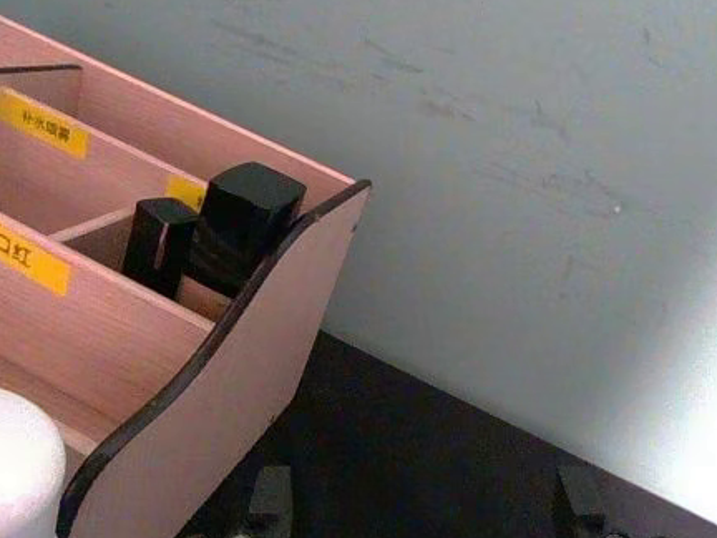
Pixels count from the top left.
closer one (the spot at (450, 322), the spot at (24, 342)) ... spot at (24, 342)
deeper object, the spot at (27, 432) vs the spot at (263, 67) ... spot at (263, 67)
the spot at (447, 293) z distance from camera (mm) ... 429
the spot at (659, 470) observed depth (mm) ... 424
distance the spot at (27, 432) to the spot at (24, 342) (mm) ... 166
the spot at (601, 469) depth from viewpoint (mm) ... 410
